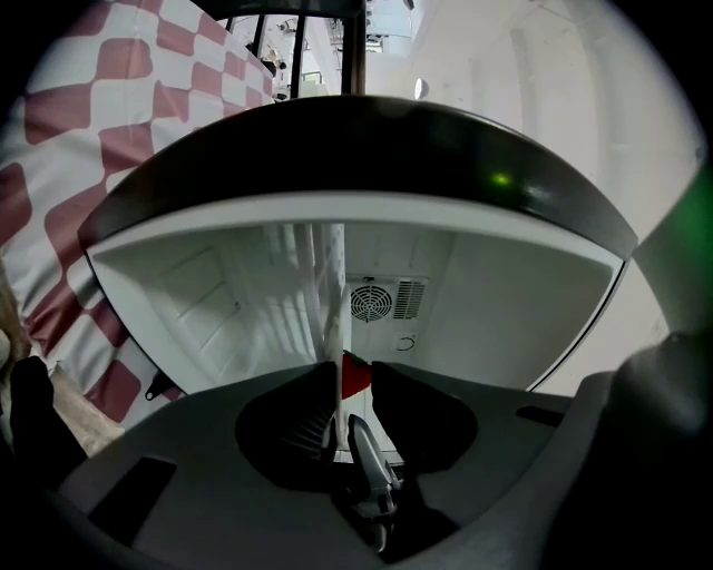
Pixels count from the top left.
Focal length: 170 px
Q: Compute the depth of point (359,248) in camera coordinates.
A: It's 25.1 cm away.
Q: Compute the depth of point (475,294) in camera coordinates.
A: It's 20.0 cm away.
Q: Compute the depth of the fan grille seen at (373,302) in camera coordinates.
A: It's 29.2 cm away.
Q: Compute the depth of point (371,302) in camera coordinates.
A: It's 29.2 cm away.
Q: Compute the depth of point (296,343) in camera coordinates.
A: It's 37.1 cm away.
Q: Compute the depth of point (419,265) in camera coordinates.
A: It's 26.4 cm away.
